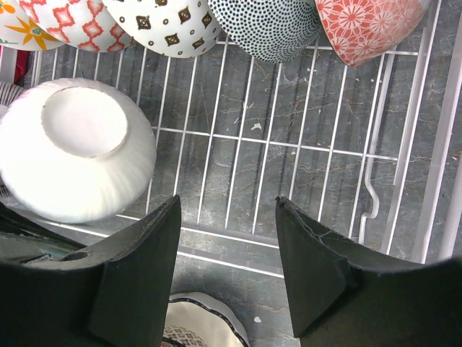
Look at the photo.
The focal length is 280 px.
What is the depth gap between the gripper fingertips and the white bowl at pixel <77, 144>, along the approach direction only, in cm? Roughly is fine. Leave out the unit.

6

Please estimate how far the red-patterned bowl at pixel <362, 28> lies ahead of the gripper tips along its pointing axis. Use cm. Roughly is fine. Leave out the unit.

9

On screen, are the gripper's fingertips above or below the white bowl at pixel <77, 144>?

below

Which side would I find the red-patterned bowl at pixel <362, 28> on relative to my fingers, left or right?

right

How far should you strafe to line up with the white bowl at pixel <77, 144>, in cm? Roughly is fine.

11 to the left

